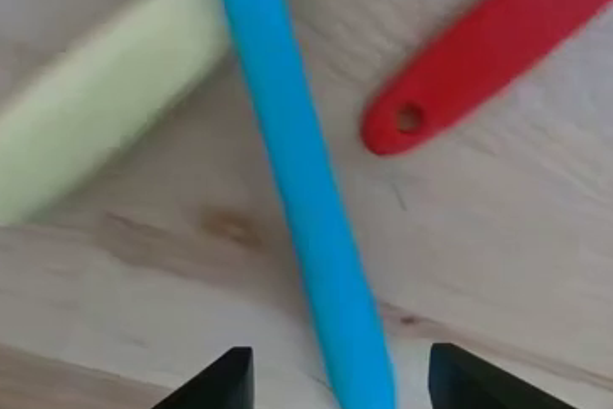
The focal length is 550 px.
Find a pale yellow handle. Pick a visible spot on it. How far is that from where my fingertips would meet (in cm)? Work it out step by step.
Where the fingertips would meet: at (337, 363), depth ≈ 11.0 cm
Pale yellow handle: at (107, 90), depth ≈ 10.4 cm
Ahead = object depth - fingertip depth = 10.4 - 11.0 = -0.6 cm
Right of the fingertips ≈ -4.4 cm
Down from the fingertips ≈ -5.3 cm
Total distance = √(ahead² + right² + down²) = √((-0.6)² + (-4.4)² + (-5.3)²) = 6.9 cm
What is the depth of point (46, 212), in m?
0.123
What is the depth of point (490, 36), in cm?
10.7
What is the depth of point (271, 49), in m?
0.098
